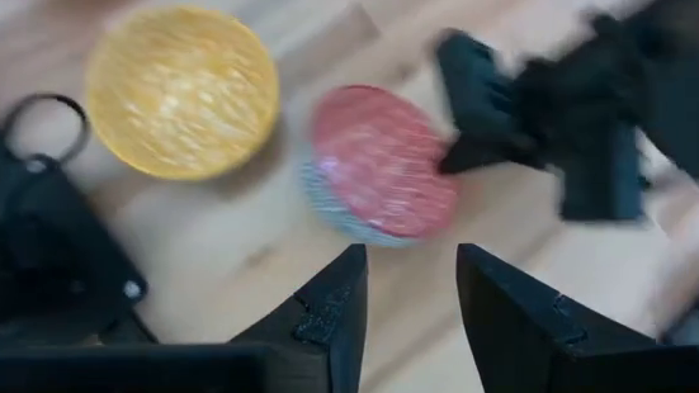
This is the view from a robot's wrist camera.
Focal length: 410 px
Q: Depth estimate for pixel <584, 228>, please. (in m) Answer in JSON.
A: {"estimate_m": 0.366}
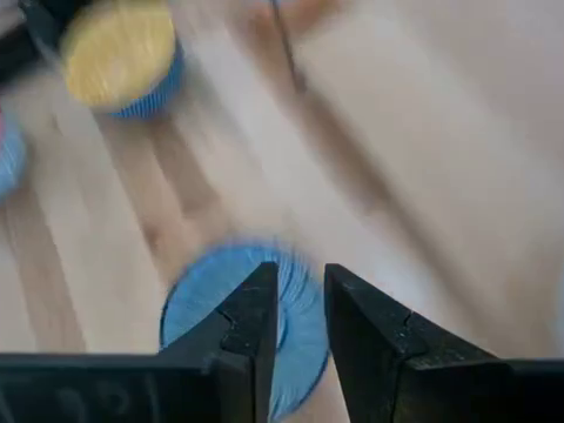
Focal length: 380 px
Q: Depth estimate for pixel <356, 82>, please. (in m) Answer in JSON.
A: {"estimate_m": 0.311}
